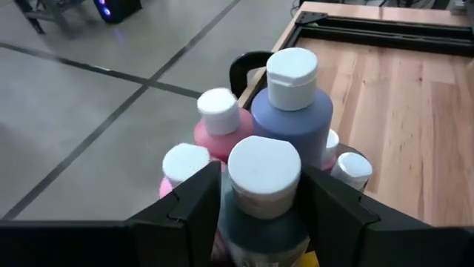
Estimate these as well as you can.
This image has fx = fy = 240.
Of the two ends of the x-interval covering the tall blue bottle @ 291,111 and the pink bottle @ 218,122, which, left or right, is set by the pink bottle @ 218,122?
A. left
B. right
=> A.
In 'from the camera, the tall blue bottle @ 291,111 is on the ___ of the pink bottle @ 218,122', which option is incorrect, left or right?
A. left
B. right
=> A.
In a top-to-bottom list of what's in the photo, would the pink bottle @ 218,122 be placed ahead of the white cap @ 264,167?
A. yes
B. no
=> A.
